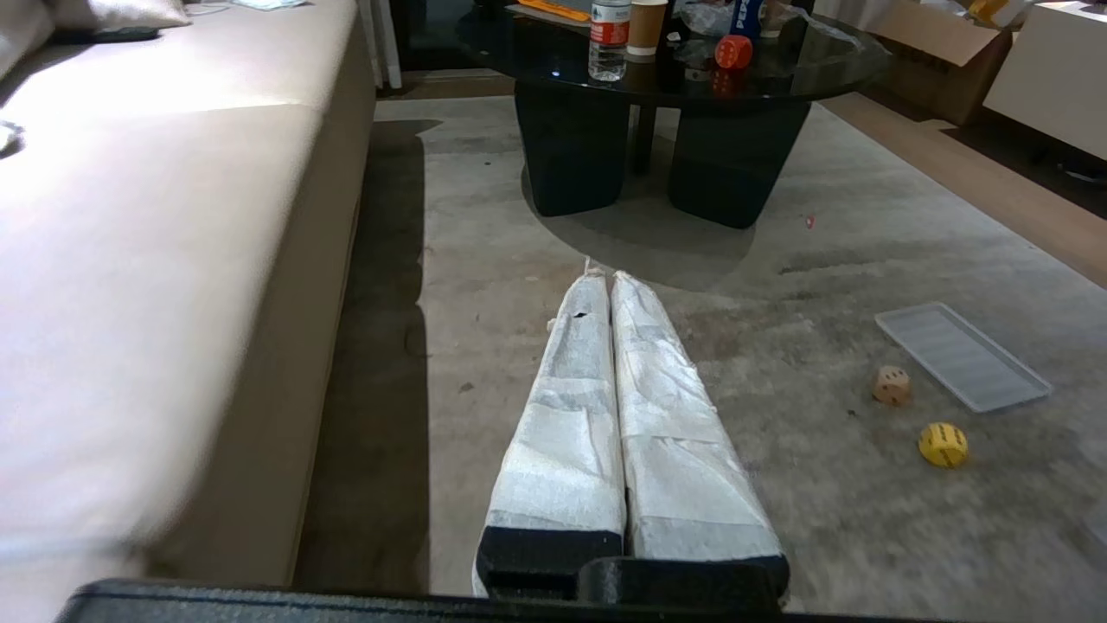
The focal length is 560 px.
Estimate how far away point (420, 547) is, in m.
0.782
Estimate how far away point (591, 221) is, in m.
1.454
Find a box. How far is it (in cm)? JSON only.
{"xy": [947, 50], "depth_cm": 198.1}
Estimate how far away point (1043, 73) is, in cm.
170.3
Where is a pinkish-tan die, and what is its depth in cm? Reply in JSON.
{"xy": [893, 382], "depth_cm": 97.8}
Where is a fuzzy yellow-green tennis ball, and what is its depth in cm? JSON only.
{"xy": [943, 444], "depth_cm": 87.8}
